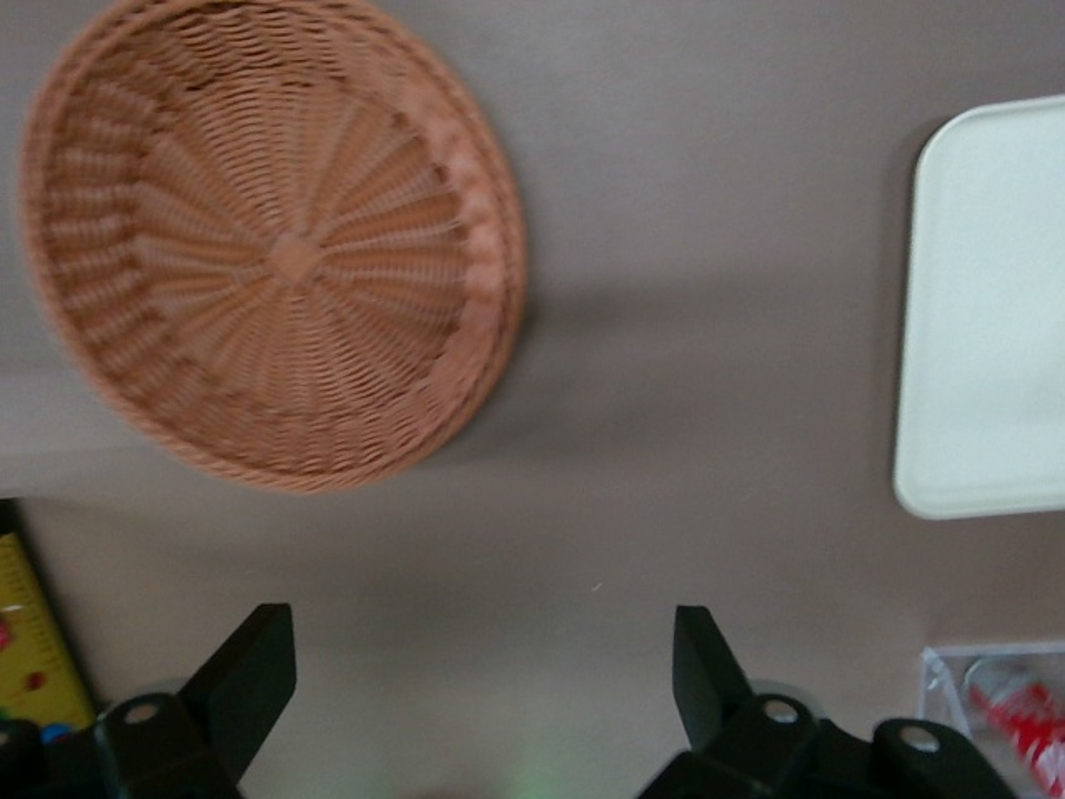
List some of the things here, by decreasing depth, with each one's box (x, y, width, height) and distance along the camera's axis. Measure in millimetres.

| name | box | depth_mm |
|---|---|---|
| clear plastic container | [919, 643, 146, 156] | 514 |
| red soda can | [965, 658, 100, 141] | 465 |
| white plastic tray | [895, 97, 170, 421] | 434 |
| round wicker basket | [22, 0, 504, 491] | 408 |

